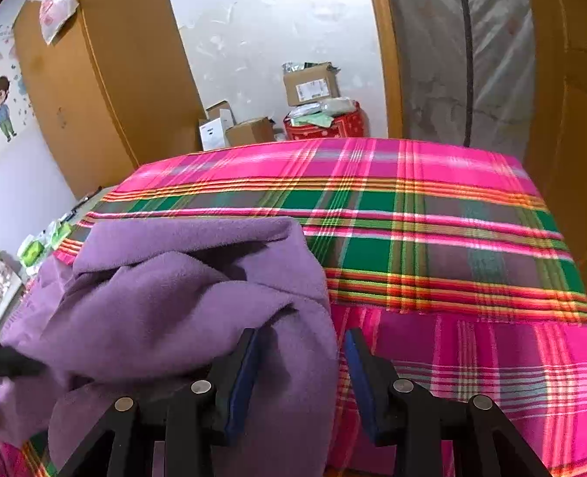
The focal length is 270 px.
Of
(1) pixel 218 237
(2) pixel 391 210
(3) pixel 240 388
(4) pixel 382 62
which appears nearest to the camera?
(3) pixel 240 388

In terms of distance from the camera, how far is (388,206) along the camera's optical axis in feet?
0.799

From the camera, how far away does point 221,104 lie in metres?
1.264

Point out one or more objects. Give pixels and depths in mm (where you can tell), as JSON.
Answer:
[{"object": "red basket", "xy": [329, 123], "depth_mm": 911}, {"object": "wooden cabinet", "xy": [90, 75]}, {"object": "plaid cloth", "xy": [437, 227], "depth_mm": 208}, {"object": "garment", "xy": [185, 297], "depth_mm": 128}]

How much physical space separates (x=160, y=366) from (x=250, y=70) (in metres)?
1.347

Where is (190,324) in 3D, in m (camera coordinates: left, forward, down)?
(0.052, 0.122, 0.042)

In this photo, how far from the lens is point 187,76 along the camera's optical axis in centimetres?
115.5

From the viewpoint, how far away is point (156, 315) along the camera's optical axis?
117 millimetres

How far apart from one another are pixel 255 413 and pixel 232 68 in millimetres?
1420

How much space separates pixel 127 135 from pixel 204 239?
1073mm

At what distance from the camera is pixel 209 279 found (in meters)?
0.141

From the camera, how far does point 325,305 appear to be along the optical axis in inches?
5.64

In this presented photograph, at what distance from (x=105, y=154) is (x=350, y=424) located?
4.312ft

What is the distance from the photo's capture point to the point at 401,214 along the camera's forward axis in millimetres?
231

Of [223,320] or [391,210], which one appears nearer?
[223,320]

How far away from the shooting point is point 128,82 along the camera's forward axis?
83.4 cm

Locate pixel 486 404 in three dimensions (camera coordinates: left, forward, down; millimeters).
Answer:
(-59, 53, 49)

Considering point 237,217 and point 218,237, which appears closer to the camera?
point 218,237
